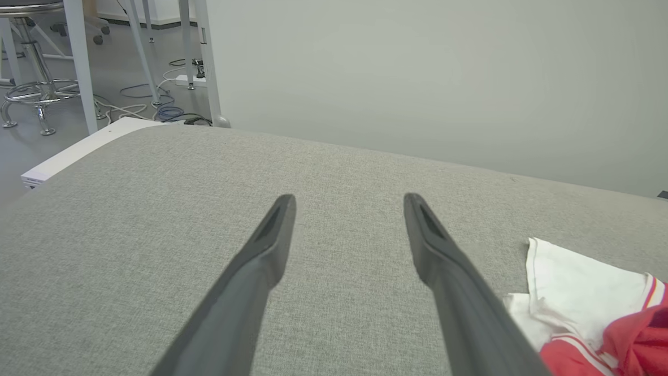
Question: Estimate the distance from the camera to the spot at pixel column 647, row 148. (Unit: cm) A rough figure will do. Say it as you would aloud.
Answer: Fifty-seven centimetres

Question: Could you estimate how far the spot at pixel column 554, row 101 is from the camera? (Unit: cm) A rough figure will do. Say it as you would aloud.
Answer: Fifty-six centimetres

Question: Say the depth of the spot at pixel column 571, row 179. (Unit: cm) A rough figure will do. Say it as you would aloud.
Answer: Sixty-six centimetres

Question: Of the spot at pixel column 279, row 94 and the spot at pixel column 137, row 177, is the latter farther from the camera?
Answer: Nope

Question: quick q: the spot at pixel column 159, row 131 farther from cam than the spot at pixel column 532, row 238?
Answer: Yep

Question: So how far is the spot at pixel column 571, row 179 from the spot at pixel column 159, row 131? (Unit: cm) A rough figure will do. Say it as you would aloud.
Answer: Ninety centimetres

